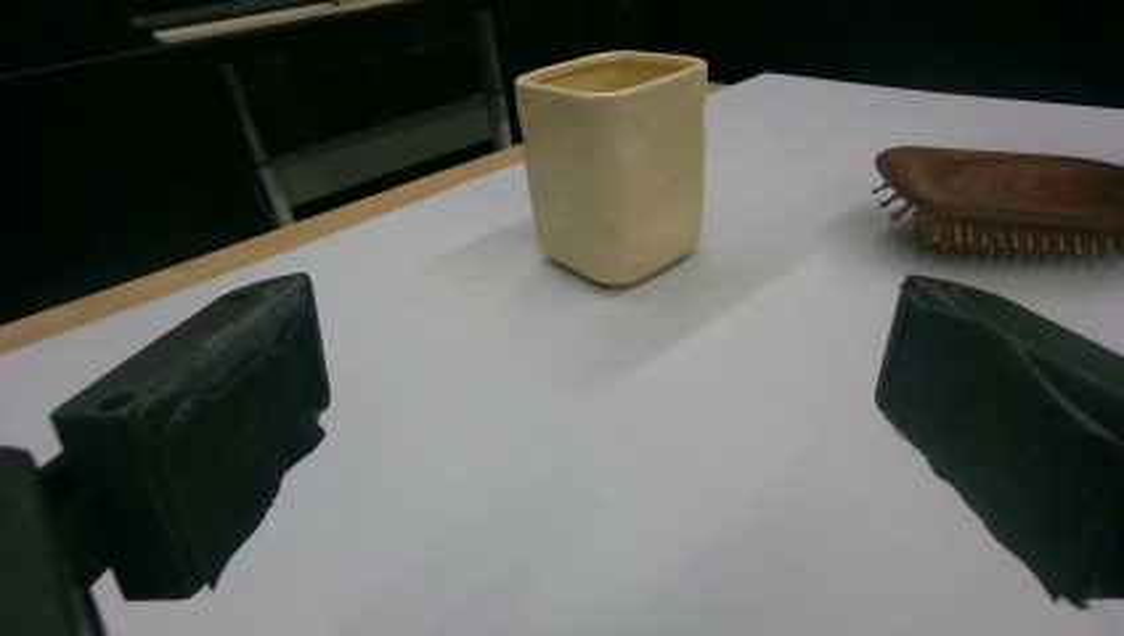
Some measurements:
Q1. What's the spatial distance between the hairbrush at (1016, 200) and the cream square cup at (611, 165)? Measure in centimeters. Tell me briefly.
A1. Roughly 22.4 cm.

Q2. width of the cream square cup? Measure in centimeters. Tell me briefly.
A2. Looks like 9.8 cm.

Q3. How long is the cream square cup physically? Measure in centimeters. Tell me briefly.
A3. close to 14.0 cm

